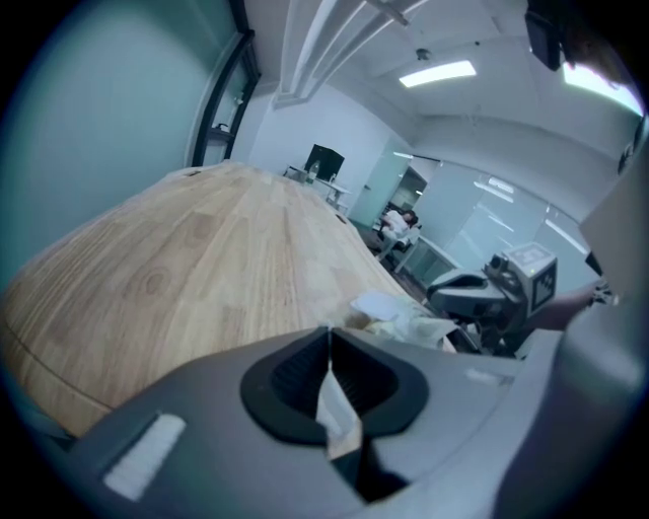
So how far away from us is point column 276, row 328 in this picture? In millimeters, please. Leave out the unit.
169

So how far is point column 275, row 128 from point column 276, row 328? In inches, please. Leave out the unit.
135.8

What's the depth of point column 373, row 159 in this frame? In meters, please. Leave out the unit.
3.280

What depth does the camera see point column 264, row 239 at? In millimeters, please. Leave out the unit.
313

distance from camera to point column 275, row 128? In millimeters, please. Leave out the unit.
2366

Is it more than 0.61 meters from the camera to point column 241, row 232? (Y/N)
N

